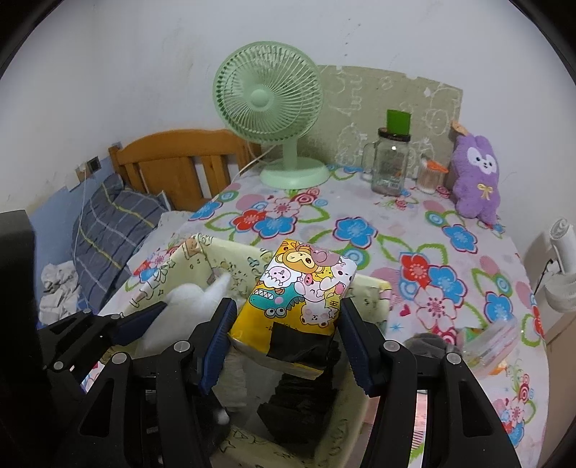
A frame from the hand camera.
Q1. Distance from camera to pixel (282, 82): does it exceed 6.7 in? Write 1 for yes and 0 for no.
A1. 1

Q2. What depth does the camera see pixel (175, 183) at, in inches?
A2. 33.1 in

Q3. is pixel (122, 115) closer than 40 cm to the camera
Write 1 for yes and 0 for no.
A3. 0

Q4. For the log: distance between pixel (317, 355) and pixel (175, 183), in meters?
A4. 0.950 m

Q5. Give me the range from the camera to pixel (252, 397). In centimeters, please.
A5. 17.2 cm

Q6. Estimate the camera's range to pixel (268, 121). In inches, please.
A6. 14.1 in

